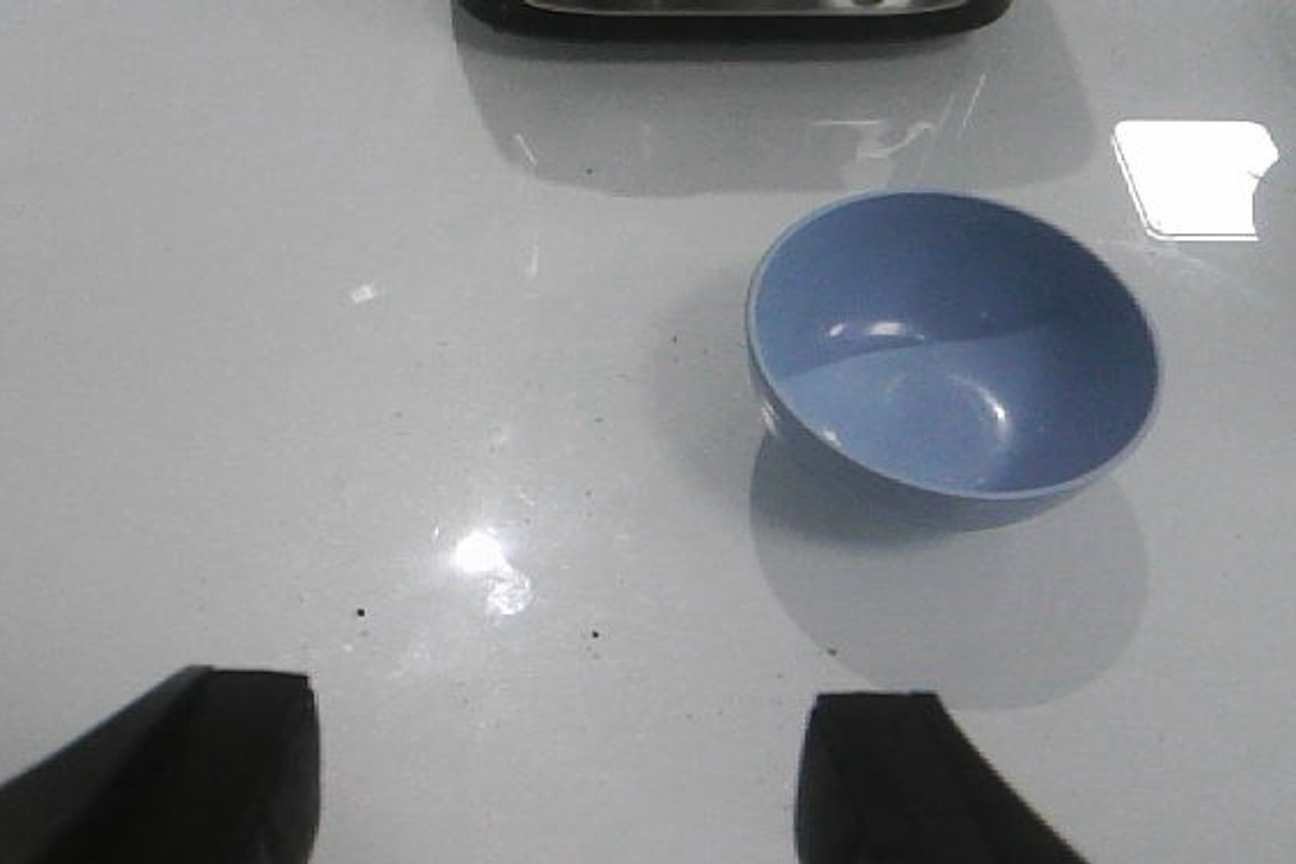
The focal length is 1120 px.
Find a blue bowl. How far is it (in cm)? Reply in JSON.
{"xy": [955, 365], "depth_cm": 42.7}
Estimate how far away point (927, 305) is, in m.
0.428
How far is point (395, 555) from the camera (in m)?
0.383
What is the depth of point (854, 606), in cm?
37.6
